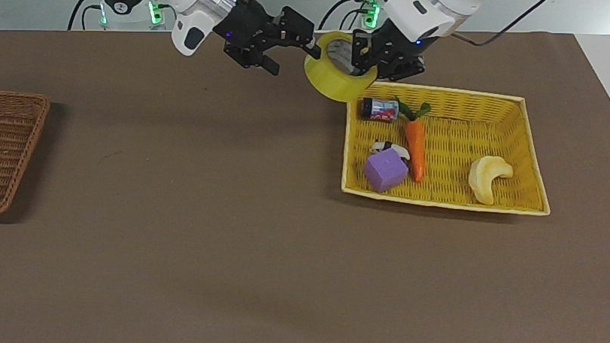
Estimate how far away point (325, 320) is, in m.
0.817
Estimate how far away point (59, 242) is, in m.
0.898
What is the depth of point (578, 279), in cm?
86.7
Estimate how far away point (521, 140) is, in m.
0.997
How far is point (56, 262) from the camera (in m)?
0.874
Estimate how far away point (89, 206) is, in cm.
94.3
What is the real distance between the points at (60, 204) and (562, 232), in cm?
101.8
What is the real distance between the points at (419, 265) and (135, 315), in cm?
53.3
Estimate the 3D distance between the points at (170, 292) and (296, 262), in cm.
24.1
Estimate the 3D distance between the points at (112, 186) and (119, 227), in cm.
9.4
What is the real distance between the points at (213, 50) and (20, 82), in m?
0.483
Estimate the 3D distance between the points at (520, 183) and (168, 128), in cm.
76.4
